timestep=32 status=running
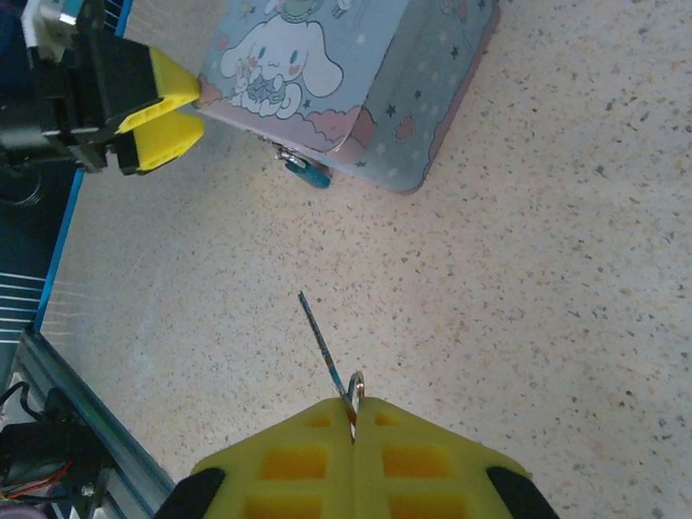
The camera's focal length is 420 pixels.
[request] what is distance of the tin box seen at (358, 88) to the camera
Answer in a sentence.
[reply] From where the picture was taken, the tin box seen at (358, 88) is about 20.3cm away.
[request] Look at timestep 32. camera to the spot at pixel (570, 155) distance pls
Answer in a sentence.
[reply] The photo places the spot at pixel (570, 155) at a depth of 20.6cm.
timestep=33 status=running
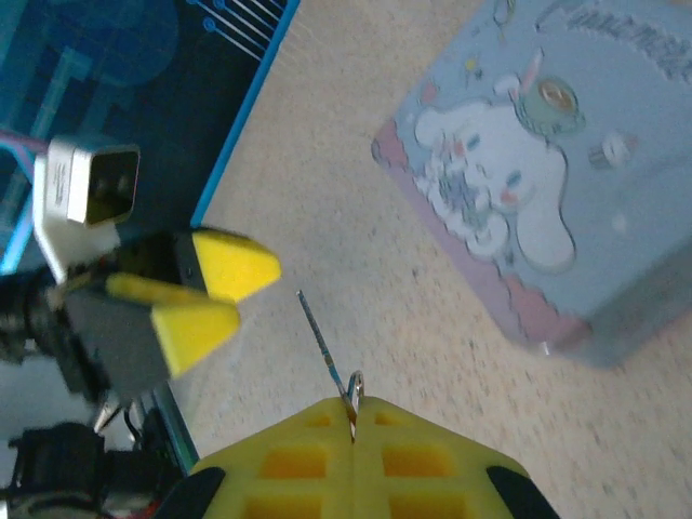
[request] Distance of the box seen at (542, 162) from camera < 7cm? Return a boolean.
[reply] False
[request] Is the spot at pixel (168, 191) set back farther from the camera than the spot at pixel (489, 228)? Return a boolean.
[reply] True
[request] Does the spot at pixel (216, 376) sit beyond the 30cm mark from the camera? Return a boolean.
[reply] True
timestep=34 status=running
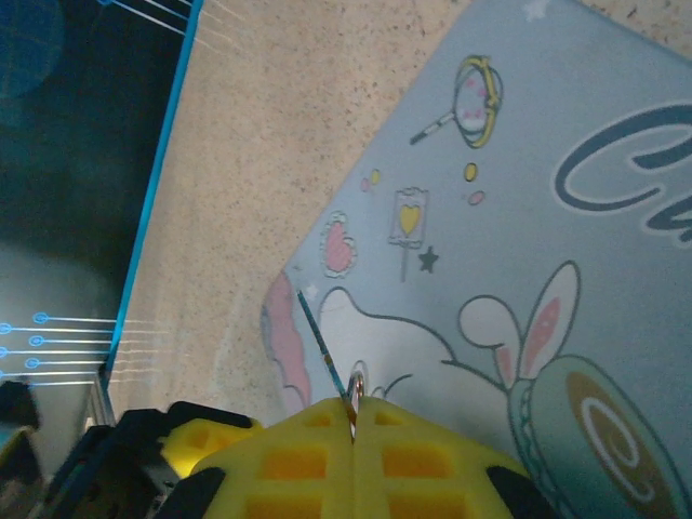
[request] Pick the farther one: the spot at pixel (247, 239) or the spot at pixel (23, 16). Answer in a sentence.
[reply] Given the spot at pixel (247, 239) and the spot at pixel (23, 16), the farther one from the lens is the spot at pixel (23, 16).
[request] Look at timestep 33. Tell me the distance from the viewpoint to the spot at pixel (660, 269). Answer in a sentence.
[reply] The camera is separated from the spot at pixel (660, 269) by 14.1cm.
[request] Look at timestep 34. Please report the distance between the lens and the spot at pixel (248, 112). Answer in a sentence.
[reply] Seen from the camera, the spot at pixel (248, 112) lies at a depth of 36.0cm.
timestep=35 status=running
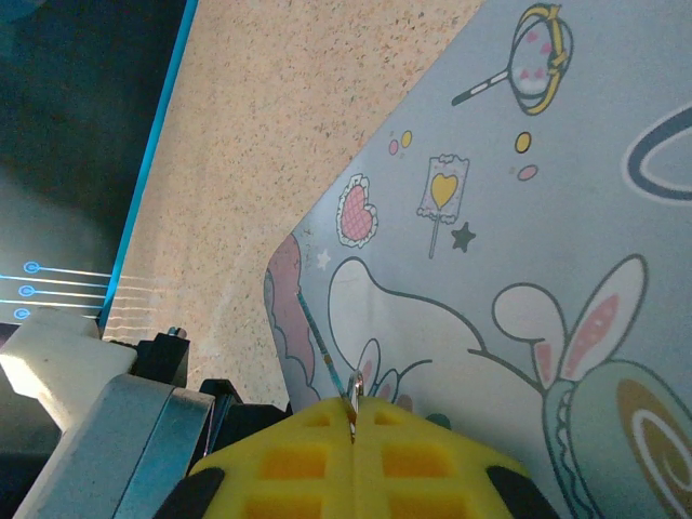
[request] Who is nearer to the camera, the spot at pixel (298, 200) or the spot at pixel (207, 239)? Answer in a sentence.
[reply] In this photo, of the spot at pixel (298, 200) and the spot at pixel (207, 239), the one closer to the camera is the spot at pixel (298, 200).
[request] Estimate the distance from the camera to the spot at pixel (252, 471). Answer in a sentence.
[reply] In camera coordinates, the spot at pixel (252, 471) has a depth of 6.3cm.
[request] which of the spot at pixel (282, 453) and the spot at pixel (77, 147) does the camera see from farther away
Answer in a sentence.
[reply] Comparing the spot at pixel (77, 147) and the spot at pixel (282, 453), the more distant object is the spot at pixel (77, 147).
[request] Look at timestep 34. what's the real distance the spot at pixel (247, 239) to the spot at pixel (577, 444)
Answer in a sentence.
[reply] A straight line from the spot at pixel (247, 239) to the spot at pixel (577, 444) would be 29.2cm long.
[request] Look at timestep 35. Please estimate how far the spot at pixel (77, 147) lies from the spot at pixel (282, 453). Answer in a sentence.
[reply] Measured point to point, the spot at pixel (77, 147) and the spot at pixel (282, 453) are 60.3cm apart.
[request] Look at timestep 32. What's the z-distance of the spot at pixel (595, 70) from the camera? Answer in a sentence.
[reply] The spot at pixel (595, 70) sits 20.6cm from the camera.
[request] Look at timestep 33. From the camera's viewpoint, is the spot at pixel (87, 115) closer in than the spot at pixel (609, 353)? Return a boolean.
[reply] False
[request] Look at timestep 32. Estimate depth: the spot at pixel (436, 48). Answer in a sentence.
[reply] In camera coordinates, the spot at pixel (436, 48) has a depth of 21.5cm.
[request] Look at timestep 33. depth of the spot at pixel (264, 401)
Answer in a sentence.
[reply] From the look of it, the spot at pixel (264, 401) is 40.1cm from the camera.
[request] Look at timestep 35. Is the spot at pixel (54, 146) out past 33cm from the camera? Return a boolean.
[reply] True
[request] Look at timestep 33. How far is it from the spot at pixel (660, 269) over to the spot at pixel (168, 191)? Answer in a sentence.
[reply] Measured point to point, the spot at pixel (660, 269) and the spot at pixel (168, 191) are 71.4cm apart.
